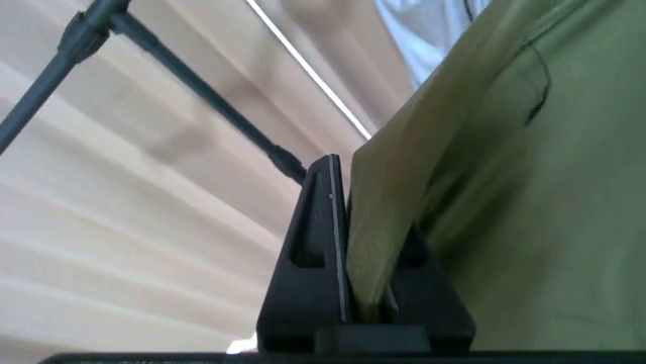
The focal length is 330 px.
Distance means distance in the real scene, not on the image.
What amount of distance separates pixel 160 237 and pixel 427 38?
29.81 inches

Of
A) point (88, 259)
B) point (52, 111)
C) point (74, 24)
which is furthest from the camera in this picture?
point (88, 259)

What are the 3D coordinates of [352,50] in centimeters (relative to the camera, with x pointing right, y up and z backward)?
(6.8, 27.4, -68.4)

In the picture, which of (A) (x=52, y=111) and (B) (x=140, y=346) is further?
(B) (x=140, y=346)

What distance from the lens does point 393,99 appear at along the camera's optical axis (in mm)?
785

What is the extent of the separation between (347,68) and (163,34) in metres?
0.352

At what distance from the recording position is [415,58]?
0.660 m

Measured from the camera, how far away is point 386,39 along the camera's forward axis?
2.231 ft

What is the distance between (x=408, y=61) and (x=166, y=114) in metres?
0.499

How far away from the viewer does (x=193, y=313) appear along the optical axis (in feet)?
3.513

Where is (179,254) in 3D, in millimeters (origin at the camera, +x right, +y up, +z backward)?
(-381, -197, -890)

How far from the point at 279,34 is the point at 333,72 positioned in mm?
138

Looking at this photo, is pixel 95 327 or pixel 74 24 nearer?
pixel 74 24

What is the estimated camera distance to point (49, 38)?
1.699 feet

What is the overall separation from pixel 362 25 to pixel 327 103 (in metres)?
0.170

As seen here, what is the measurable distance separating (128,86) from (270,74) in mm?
257

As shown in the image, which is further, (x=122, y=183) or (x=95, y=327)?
(x=95, y=327)

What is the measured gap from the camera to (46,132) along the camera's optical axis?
2.010 feet

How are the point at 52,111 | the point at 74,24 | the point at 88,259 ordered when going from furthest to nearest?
the point at 88,259, the point at 52,111, the point at 74,24

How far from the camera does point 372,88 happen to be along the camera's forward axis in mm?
748

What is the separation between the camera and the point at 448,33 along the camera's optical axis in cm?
51.8

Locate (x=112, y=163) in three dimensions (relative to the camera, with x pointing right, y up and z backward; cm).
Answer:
(-43.1, 3.8, -68.1)

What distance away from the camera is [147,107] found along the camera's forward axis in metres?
0.624
